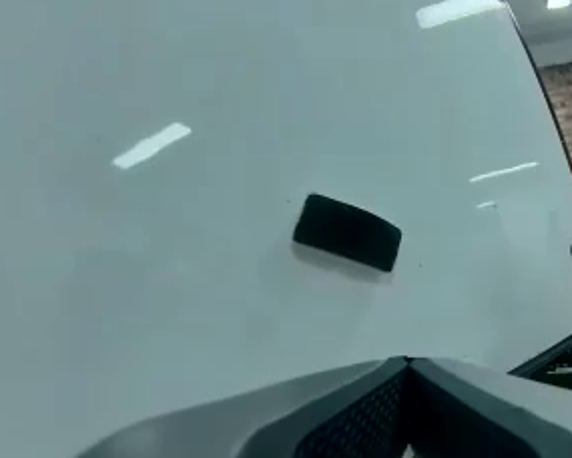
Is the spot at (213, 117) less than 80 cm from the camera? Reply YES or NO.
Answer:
YES.
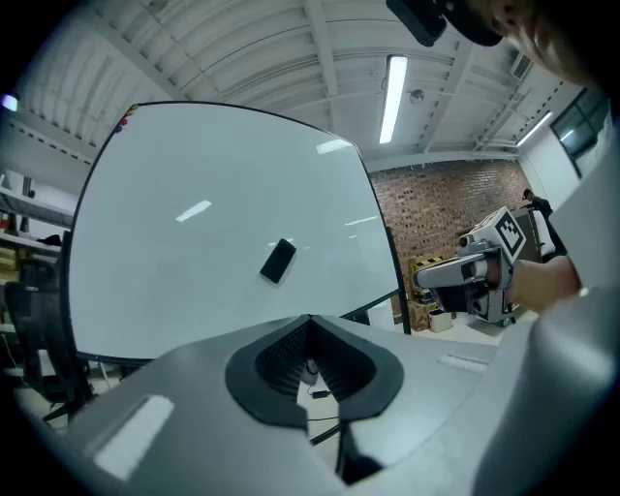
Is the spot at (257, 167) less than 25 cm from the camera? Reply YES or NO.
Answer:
NO.
